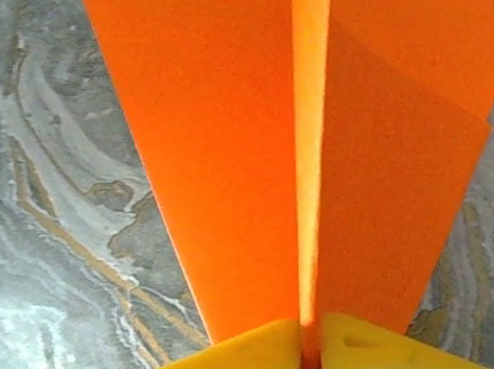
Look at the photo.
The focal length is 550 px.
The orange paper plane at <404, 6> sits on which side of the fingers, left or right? Right.
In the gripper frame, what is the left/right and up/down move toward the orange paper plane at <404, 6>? Right: 19 millimeters and up: 48 millimeters.
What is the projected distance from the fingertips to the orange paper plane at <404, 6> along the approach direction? 42 millimeters.
